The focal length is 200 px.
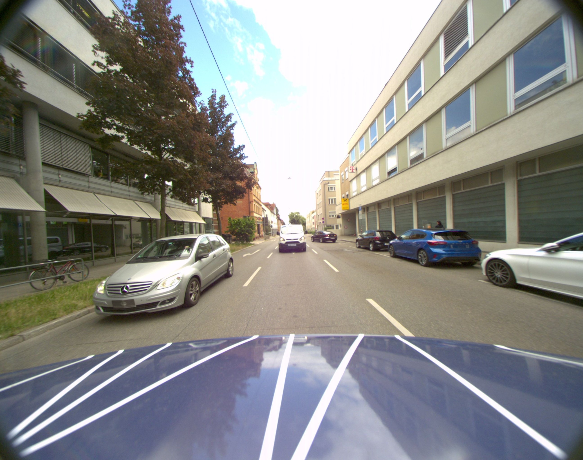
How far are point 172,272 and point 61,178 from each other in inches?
413

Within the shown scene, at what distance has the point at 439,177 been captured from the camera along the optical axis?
11.6m

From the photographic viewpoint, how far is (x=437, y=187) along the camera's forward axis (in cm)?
1317

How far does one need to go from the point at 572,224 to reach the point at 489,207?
117 inches

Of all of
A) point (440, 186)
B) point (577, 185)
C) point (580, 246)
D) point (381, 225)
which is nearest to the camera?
point (580, 246)

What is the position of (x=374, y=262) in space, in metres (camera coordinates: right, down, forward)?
(3.87, 1.44, 9.70)

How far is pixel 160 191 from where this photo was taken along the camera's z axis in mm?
9406

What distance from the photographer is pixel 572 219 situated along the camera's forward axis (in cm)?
691

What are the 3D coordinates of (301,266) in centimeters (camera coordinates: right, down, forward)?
(41, 154, 937)

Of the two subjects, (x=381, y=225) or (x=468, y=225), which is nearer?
(x=468, y=225)

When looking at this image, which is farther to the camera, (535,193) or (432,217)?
(432,217)

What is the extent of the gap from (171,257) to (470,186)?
14129mm

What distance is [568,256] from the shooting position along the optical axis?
3804 mm

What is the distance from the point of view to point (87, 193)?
10.6 m

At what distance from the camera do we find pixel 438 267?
8.09m

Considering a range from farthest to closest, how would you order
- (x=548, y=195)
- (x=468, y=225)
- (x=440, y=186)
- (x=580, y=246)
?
(x=440, y=186), (x=468, y=225), (x=548, y=195), (x=580, y=246)

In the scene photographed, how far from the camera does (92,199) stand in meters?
10.7

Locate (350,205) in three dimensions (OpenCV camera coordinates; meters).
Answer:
(8.21, -3.84, 29.15)

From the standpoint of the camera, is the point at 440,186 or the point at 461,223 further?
the point at 440,186

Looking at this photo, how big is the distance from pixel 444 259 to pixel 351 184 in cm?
2346

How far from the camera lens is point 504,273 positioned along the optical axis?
15.7 ft

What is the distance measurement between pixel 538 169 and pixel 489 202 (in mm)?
2285

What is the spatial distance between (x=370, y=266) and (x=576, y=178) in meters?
7.10
